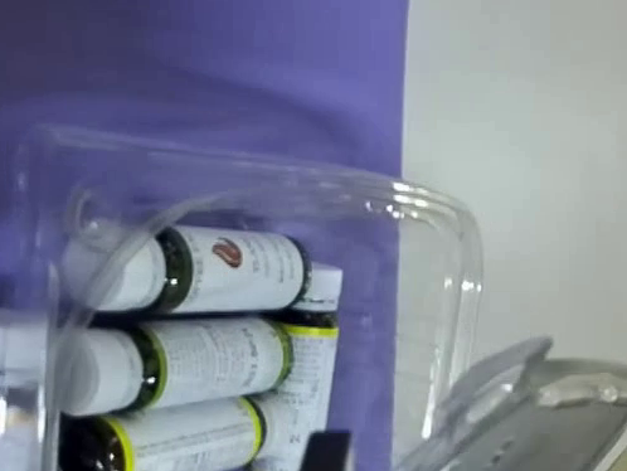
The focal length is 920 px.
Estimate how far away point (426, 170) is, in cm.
39.8
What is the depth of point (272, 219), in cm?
30.0
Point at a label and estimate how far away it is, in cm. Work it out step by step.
Location: (247, 260)
Edge pixels: (239, 310), (240, 230)
Apparent size = sqrt((240 - 239)**2 + (310 - 230)**2) = 80 px
Physical size ~ 2.3 cm
Distance from the camera = focal length * physical size / apparent size = 920 * 2.3 / 80 = 26.4 cm
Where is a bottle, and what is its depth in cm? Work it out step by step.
Location: (152, 364)
Edge pixels: (169, 321), (179, 404)
Apparent size = sqrt((179 - 169)**2 + (404 - 321)**2) = 84 px
Physical size ~ 2.2 cm
Distance from the camera = focal length * physical size / apparent size = 920 * 2.2 / 84 = 24.1 cm
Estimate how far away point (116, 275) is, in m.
0.227
